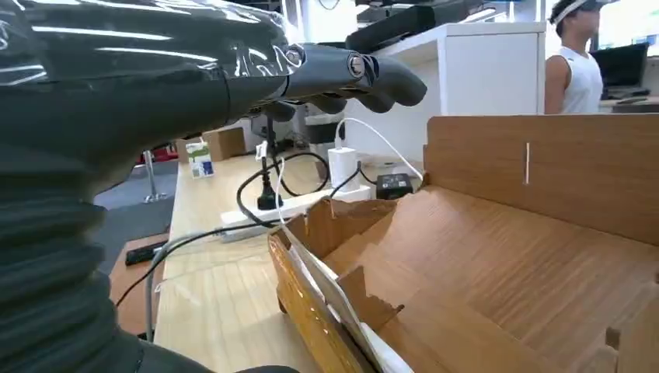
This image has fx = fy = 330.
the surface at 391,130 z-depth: 767 mm
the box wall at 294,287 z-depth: 194 mm
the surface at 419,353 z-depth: 143 mm
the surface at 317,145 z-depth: 662 mm
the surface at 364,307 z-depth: 161 mm
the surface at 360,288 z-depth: 160 mm
